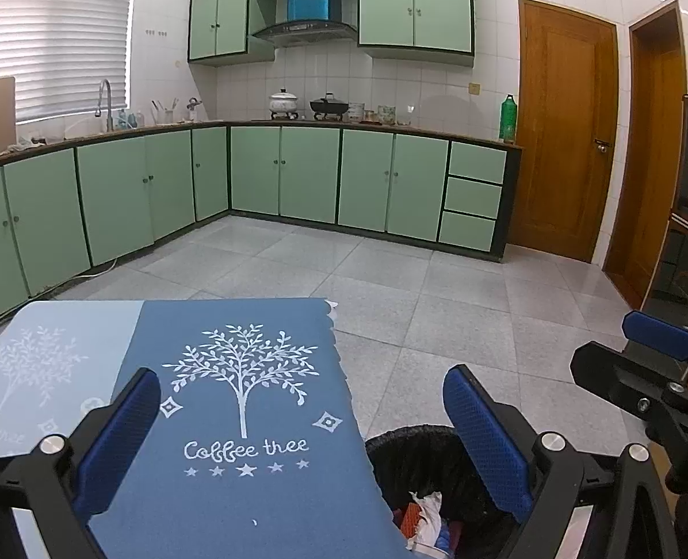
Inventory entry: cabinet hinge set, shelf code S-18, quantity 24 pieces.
(1) Can you tell if pixel (289,397) is closer to the camera than the black-lined trash bin at (421,451)? Write 1 for yes and 0 for no.
Solution: 1
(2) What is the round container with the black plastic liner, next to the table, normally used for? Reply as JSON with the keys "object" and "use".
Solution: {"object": "trash bin", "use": "collecting rubbish"}
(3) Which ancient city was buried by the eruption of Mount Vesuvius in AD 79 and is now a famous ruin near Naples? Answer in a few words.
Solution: Pompeii
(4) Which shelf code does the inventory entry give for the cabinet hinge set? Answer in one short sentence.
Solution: The shelf code for the cabinet hinge set is S-18.
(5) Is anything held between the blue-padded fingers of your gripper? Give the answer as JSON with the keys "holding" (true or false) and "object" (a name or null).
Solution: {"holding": false, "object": null}
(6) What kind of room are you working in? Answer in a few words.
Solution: A kitchen
